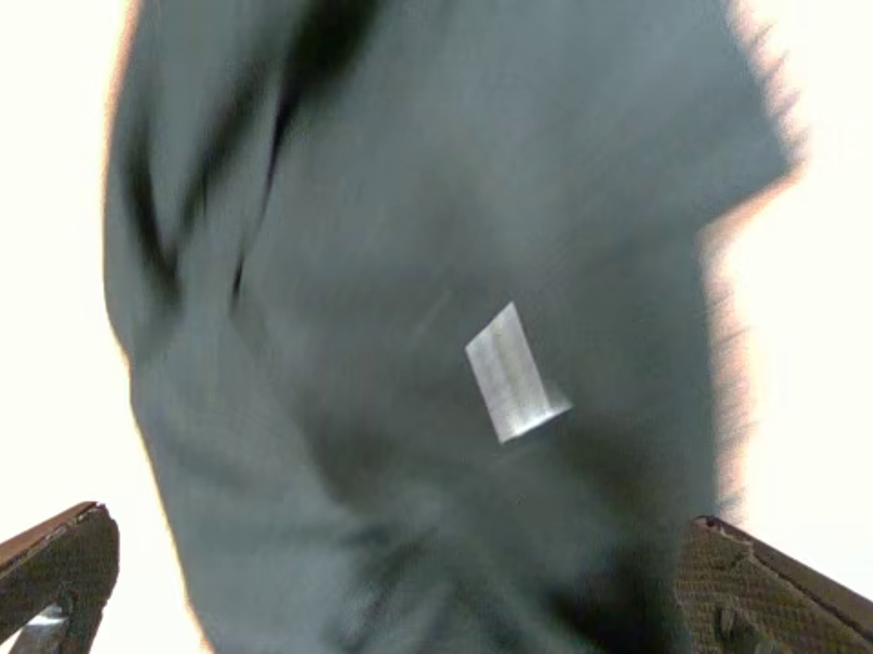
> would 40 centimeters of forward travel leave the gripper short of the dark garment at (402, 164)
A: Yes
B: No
B
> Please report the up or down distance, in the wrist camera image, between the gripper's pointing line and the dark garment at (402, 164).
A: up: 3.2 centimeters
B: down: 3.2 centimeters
A
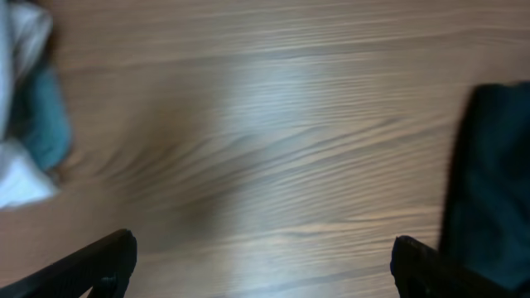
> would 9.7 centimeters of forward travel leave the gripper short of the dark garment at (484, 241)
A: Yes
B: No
A
